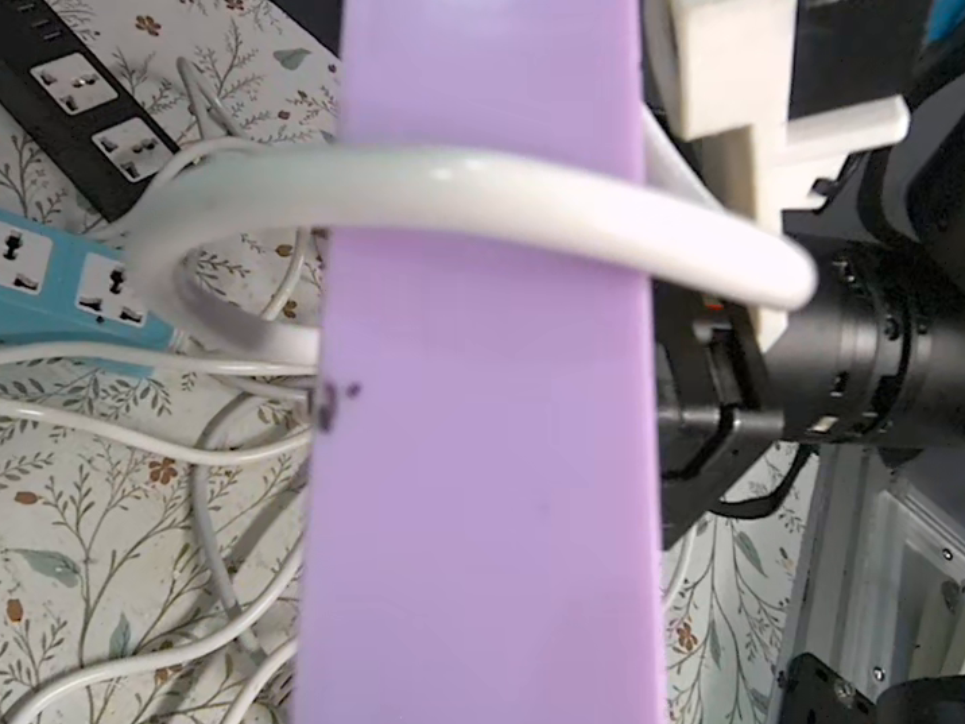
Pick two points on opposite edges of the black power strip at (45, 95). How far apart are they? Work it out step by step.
Real size ≈ 5.8 cm
Edges: (16, 122), (93, 53)
Apparent size = sqrt((93 - 16)^2 + (122 - 53)^2) = 103 px
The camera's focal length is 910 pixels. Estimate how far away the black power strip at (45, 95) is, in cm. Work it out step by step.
Distance = focal length * real size / apparent size = 910 * 5.8 / 103 = 51.2 cm
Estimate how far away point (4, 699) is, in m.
0.380
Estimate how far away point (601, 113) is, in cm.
8.8
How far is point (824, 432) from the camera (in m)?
0.265
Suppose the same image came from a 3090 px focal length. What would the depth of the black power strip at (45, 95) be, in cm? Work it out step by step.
Distance = focal length * real size / apparent size = 3090 * 5.8 / 103 = 174.0 cm
